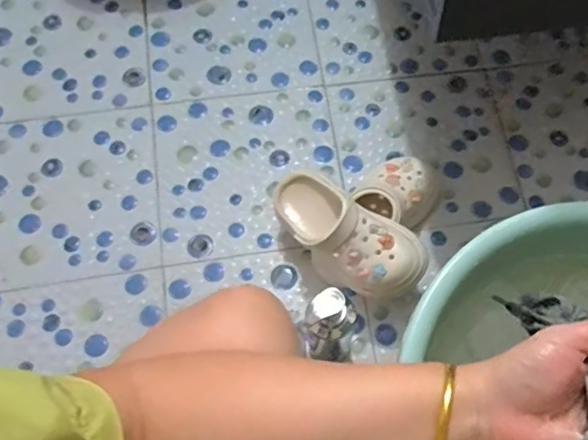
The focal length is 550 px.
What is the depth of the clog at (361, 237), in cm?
75.2
